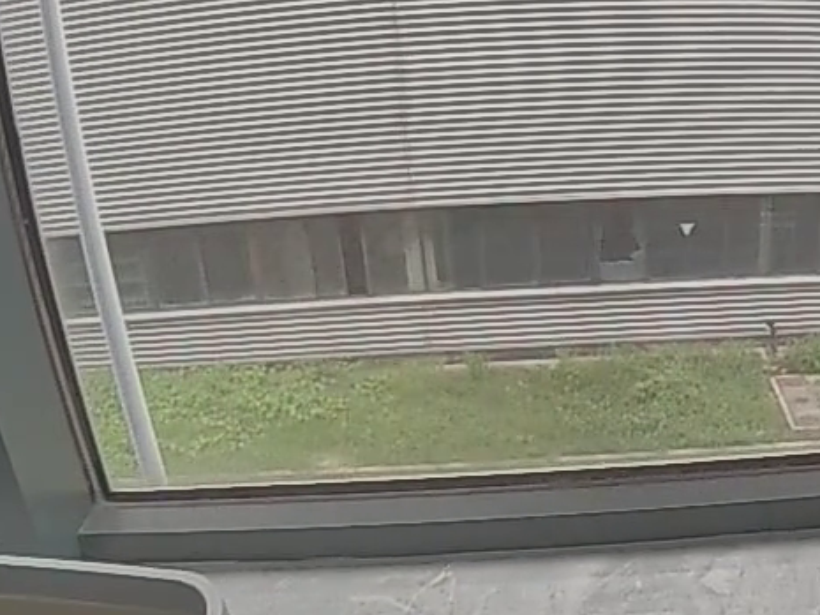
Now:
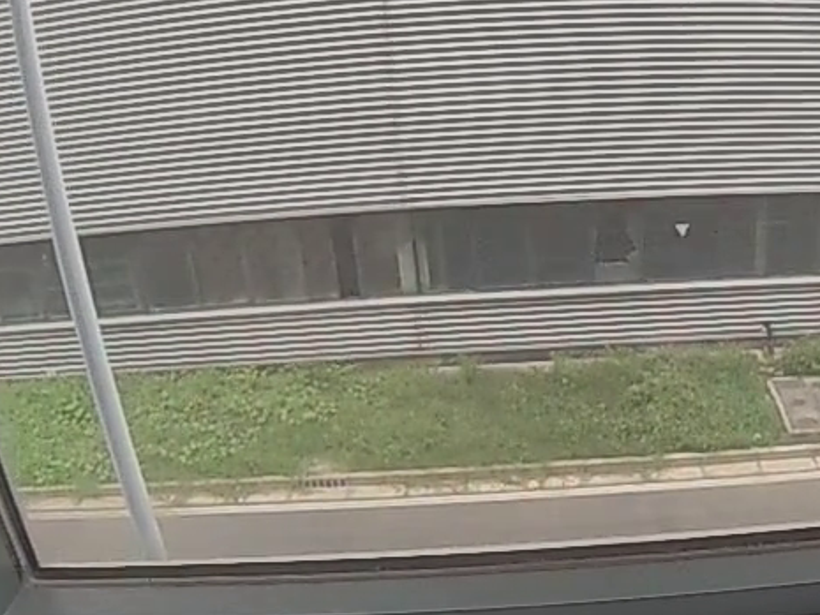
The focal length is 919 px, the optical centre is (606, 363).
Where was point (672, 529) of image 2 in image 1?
[673, 455]
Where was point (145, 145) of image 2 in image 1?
[225, 114]
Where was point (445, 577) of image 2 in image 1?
[474, 495]
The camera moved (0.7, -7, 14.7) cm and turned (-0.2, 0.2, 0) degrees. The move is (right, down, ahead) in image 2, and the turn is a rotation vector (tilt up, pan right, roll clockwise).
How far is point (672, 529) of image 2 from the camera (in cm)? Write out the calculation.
Match in image 1: (673, 455)
Lens distortion: small
With the camera's turn undone = (673, 455) rotated by (0.2, -0.2, 0) degrees = (670, 452)
Parallax in y = 452 - 529 = -77 px
Pixels from centre = 452 - 363 = 89 px
Depth = (focal length * move down - pixels from centre * move ahead) / parallax = (919 * (-7) - 89 * 14.7) / (-77) = (-6433 - 1308.3) / (-77) = -7741.3 / (-77) = 100.5 cm
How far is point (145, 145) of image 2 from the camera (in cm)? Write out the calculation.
Match in image 1: (225, 114)
Lens distortion: too large to triangulate
Depth ~ 75.7 cm
